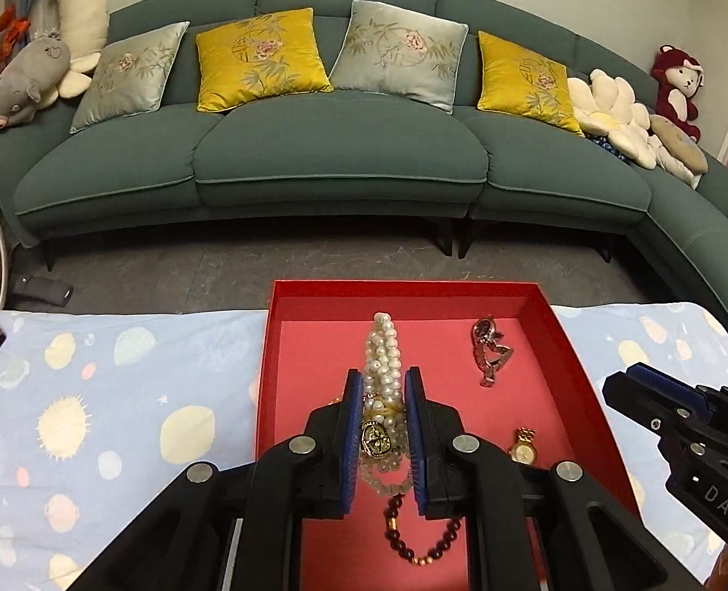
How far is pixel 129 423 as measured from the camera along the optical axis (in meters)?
0.207

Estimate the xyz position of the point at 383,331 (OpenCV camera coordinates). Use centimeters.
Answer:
(0.8, 1.5, 14.1)

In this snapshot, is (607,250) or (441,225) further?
(607,250)

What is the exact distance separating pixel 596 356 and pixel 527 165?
0.640 m

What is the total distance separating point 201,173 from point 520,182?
770 millimetres

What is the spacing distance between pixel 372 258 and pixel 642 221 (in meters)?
0.959

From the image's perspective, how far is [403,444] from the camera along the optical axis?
112 mm

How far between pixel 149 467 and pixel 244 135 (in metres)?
0.715

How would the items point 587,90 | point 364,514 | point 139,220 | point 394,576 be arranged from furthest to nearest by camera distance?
point 587,90 → point 139,220 → point 364,514 → point 394,576

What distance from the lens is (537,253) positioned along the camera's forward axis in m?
1.072

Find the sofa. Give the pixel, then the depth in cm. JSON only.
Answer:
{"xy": [330, 161], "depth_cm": 69.0}

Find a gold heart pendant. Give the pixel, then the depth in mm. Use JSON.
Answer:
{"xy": [377, 439], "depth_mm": 112}

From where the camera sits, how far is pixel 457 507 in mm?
63

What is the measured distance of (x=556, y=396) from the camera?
0.820 ft

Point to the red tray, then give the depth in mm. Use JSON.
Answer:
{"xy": [575, 367], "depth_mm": 230}

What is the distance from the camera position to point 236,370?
0.255 meters

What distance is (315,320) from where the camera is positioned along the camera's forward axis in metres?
0.295

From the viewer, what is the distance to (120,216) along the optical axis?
0.700 m

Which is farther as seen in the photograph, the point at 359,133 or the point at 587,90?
the point at 587,90

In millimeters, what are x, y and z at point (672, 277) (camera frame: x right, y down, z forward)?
(1015, -61, 761)
